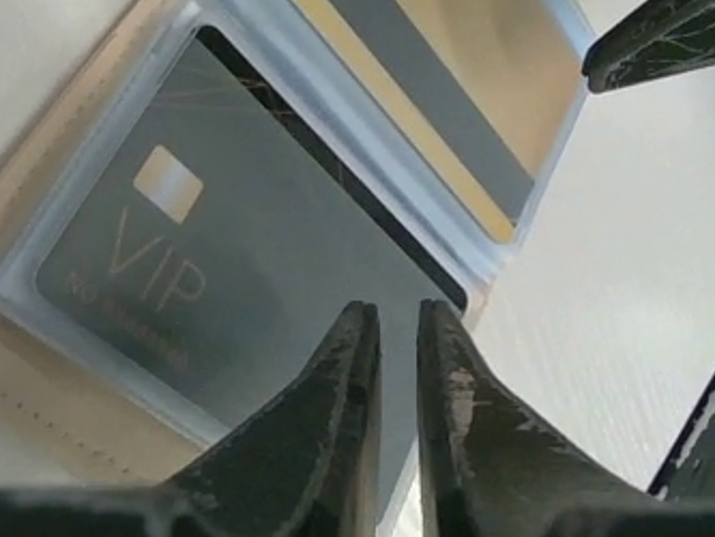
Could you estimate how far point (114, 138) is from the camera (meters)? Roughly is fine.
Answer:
~0.14 m
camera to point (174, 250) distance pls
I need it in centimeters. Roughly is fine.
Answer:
~15 cm
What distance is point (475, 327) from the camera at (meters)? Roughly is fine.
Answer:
~0.21 m
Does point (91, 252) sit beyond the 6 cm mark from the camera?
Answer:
Yes
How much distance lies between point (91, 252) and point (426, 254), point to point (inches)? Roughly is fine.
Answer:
~3 in
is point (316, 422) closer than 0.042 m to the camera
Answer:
No
